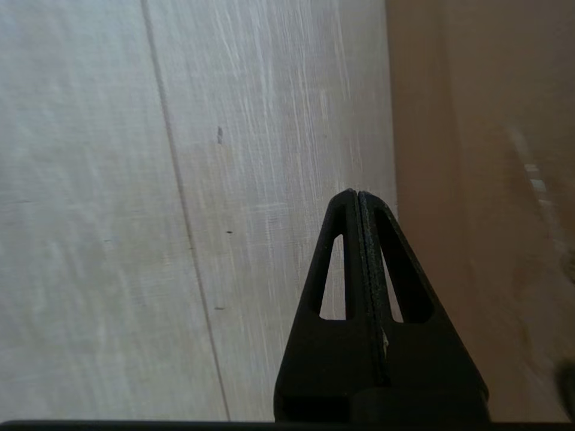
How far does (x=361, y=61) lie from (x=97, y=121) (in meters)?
0.145

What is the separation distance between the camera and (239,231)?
0.771 feet

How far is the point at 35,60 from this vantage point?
0.193 metres

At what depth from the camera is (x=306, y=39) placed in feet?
0.701

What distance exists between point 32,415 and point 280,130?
22.5cm

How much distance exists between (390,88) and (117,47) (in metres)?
0.148

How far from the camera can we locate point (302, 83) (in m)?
0.219

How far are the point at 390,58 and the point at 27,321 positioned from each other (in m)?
0.251

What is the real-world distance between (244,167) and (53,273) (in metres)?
0.117

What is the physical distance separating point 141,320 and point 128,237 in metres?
0.052

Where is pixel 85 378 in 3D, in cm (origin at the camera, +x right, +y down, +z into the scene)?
(-11.8, 9.6, 23.8)

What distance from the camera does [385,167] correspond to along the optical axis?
24.3 cm

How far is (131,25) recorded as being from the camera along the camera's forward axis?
0.197 meters

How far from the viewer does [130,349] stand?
9.41 inches

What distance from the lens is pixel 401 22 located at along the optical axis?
0.217 meters

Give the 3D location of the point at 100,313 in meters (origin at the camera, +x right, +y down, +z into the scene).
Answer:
(-0.106, 0.056, 0.230)

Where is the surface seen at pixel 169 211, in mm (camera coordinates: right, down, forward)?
(-65, -2, 223)

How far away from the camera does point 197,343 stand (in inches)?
9.73
